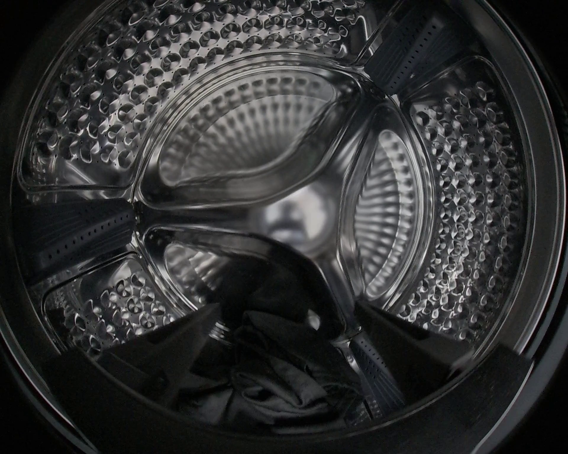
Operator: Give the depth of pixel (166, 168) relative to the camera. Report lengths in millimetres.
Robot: Roughly 189 mm
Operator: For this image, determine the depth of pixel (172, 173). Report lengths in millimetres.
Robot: Roughly 192 mm
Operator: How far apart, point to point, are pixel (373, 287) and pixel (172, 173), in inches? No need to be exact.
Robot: Roughly 15 in
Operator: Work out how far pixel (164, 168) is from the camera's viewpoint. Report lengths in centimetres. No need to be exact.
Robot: Roughly 19 cm
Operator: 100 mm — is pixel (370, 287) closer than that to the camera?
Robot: No
